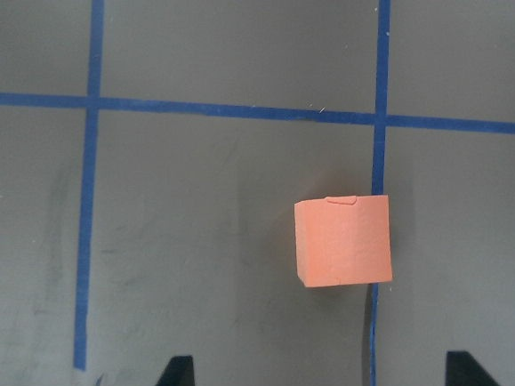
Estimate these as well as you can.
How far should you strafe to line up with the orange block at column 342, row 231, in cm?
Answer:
2.6 centimeters right
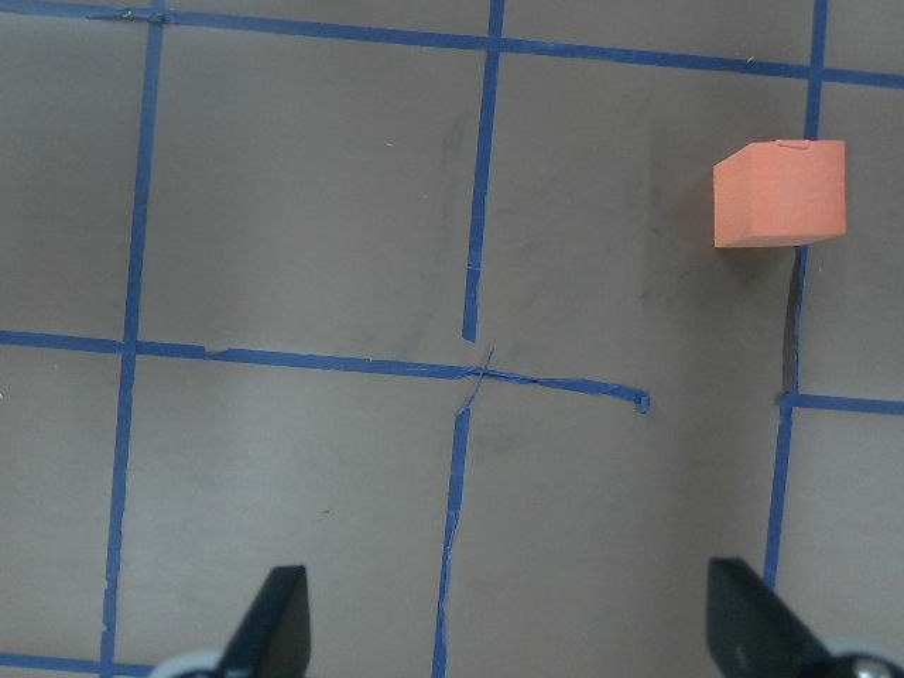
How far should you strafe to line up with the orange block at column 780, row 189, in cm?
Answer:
19.2 centimeters right
